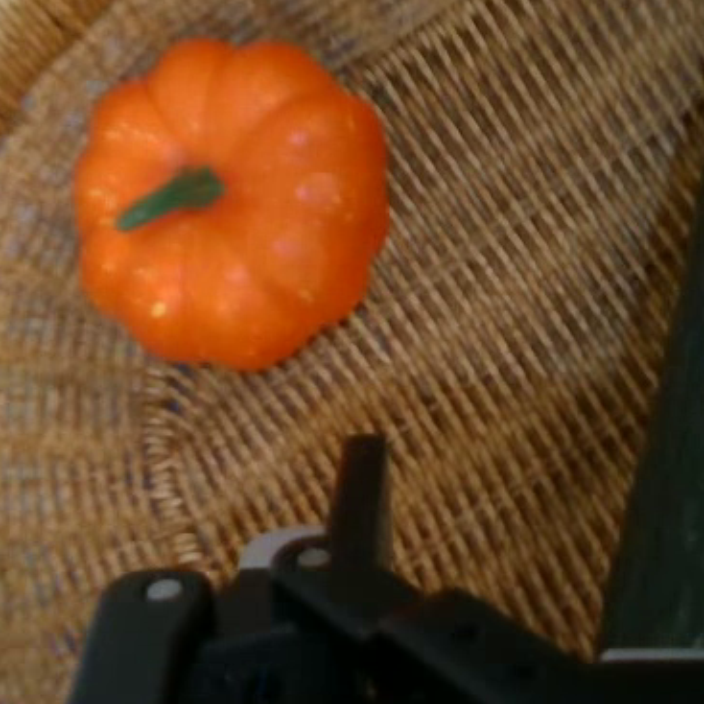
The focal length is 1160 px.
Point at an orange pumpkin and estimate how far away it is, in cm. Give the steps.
Position in the image: (234, 202)
Edges: (231, 46), (231, 367)
Apparent size = 367 - 46 = 321 px
Real size ≈ 7.7 cm
Depth = focal length * real size / apparent size = 1160 * 7.7 / 321 = 27.8 cm
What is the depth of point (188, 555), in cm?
30.0
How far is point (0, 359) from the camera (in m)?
0.295
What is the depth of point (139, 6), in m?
0.291
